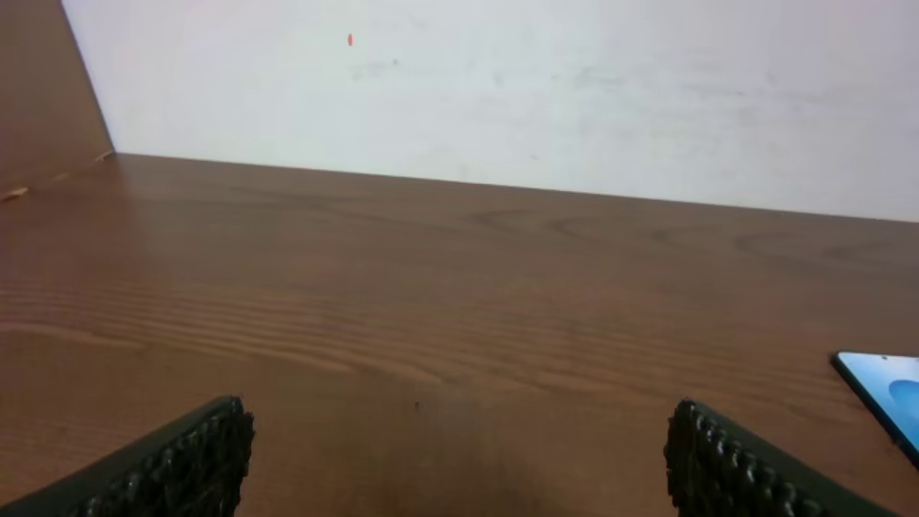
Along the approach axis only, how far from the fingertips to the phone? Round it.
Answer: 8 in.
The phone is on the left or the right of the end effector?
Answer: Right.
